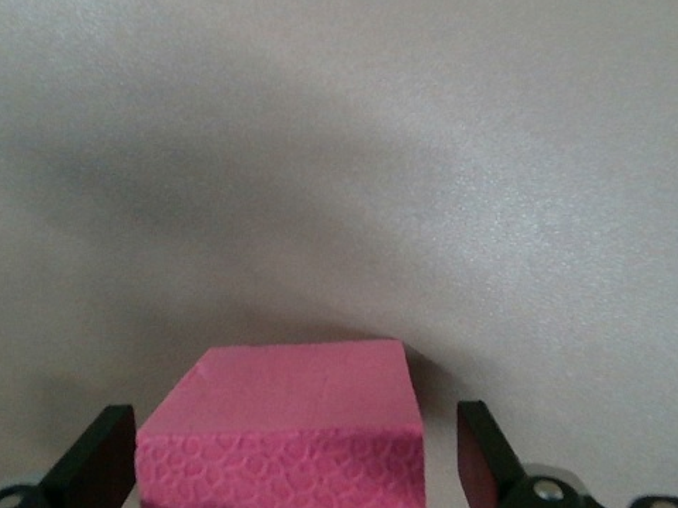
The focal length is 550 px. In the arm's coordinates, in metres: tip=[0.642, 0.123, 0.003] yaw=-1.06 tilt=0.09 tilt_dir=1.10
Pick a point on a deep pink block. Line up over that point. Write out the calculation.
Deep pink block: pixel (281, 463)
Spot straight below the gripper: (297, 409)
Error right in the image: about 0.003 m
Error up in the image: about 0.011 m (as if seen from straight overhead; perspective puts the point's pixel below the landing spot)
Image right, in the arm's axes = (cos(yaw), sin(yaw)) = (cos(-1.06), sin(-1.06)) = (0.489, -0.872)
Image up, in the arm's axes = (-sin(yaw), cos(yaw)) = (0.872, 0.489)
Move = error right * image right + error up * image up = 0.003 * (0.489, -0.872) + 0.011 * (0.872, 0.489) = (0.011, 0.003) m
Target = tip + move = (0.642, 0.123) + (0.011, 0.003) = (0.653, 0.126) m
Length of the move = sqrt(0.011^2 + 0.003^2) = 0.011 m
Already lined up (within 0.02 m)? 0.011 < 0.02, so yes
